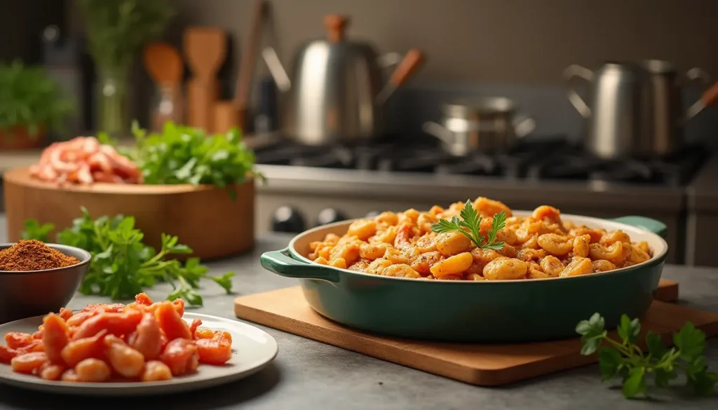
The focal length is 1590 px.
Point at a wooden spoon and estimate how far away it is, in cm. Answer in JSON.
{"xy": [204, 72], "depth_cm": 279.5}
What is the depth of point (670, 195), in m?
2.122
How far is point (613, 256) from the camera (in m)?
1.370
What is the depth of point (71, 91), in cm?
279.5
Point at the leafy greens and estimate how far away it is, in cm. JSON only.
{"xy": [128, 258], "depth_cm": 151.8}
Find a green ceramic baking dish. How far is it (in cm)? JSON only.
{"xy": [476, 297], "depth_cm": 131.4}
